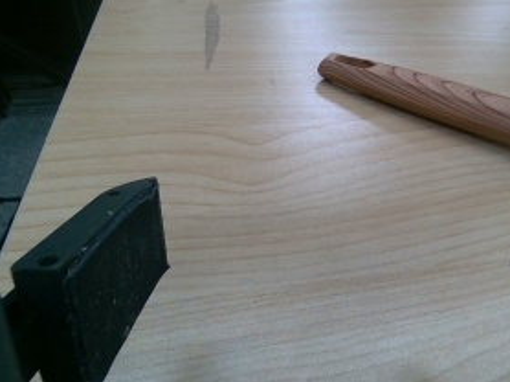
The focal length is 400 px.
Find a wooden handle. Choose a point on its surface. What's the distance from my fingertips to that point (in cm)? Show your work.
Where the fingertips would meet: pixel (333, 217), depth ≈ 11.4 cm
Wooden handle: pixel (509, 122), depth ≈ 17.5 cm
Forward = object depth − fingertip depth = 17.5 − 11.4 = 6.1 cm
Right of the fingertips ≈ 8.3 cm
Down from the fingertips ≈ -3.8 cm
Straight-line distance = √(forward² + right² + down²) = √(6.1² + 8.3² + (-3.8)²) = 11.0 cm
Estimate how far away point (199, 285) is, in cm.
13.2
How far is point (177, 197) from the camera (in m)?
0.157
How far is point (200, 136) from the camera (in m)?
0.181
